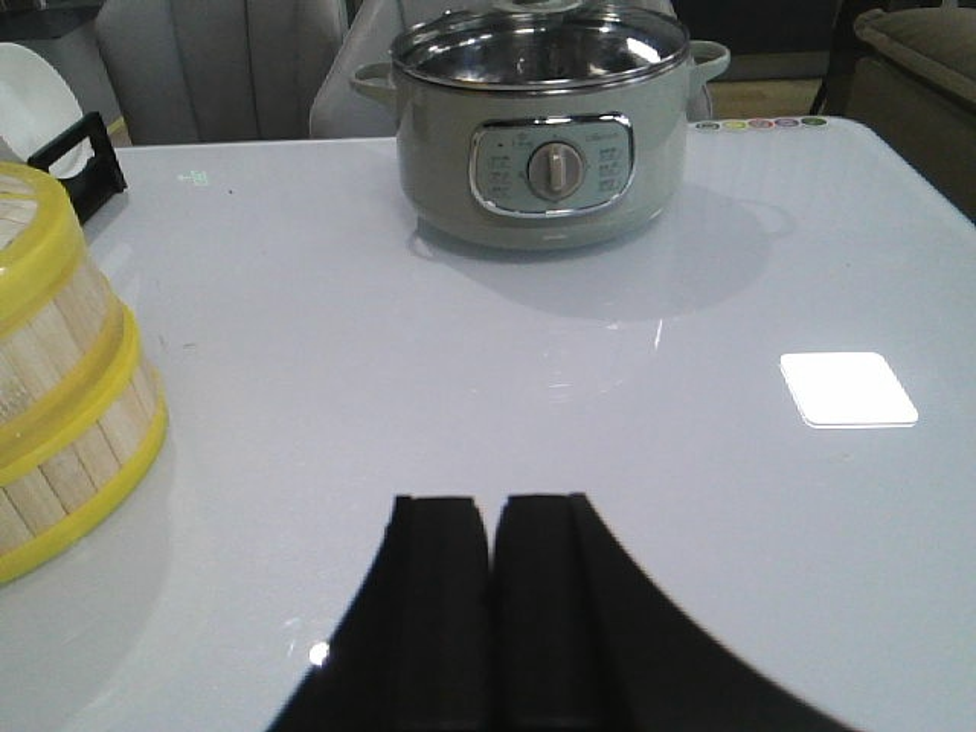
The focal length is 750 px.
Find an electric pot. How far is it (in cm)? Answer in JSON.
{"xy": [543, 122], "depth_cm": 52.4}
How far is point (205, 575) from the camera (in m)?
0.375
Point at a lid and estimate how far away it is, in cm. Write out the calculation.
Position in the image: (432, 49)
Opposite edges: (392, 58), (688, 42)
Span in pixels = sqrt((688 - 392)^2 + (58 - 42)^2) = 296 px
Physical span: about 23.0 cm
Depth = focal length * physical span / span in pixels = 750 * 23.0 / 296 = 58.3 cm
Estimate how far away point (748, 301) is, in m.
0.541
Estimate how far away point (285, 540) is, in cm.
39.0
